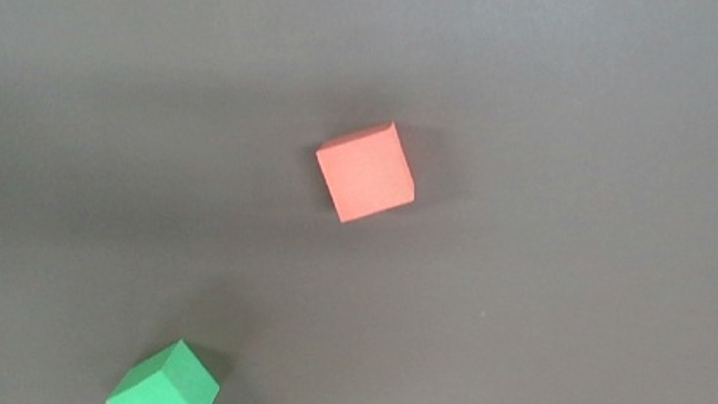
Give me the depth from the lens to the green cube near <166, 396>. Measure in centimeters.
Roughly 57.7 centimeters from the viewpoint.
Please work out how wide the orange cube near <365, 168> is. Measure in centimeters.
Around 6.6 centimeters across.
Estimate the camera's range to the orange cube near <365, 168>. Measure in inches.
Looks like 20.8 inches.
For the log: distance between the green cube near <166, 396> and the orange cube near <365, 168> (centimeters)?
The distance is about 26.8 centimeters.
